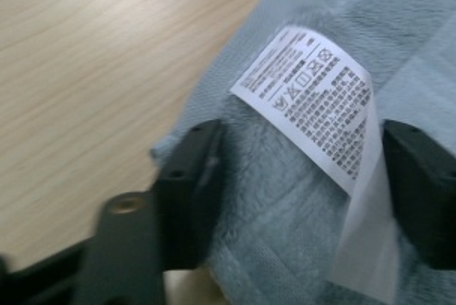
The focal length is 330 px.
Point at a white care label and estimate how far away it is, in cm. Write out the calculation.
Pixel: (311, 105)
Edge pixels: (276, 36), (398, 270)
Apparent size = √((398 - 276)² + (270 - 36)²) = 264 px
Actual size ≈ 8.9 cm
Depth = focal length · actual size / apparent size = 330 · 8.9 / 264 = 11.1 cm
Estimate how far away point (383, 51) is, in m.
0.13
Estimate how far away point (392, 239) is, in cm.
8.7
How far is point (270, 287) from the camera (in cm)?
8.2
